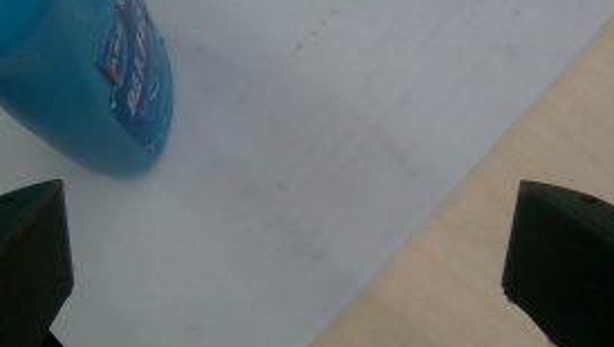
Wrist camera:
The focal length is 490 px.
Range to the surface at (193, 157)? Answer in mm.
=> 280 mm
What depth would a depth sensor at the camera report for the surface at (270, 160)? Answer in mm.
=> 283 mm
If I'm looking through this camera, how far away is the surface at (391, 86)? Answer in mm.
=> 293 mm
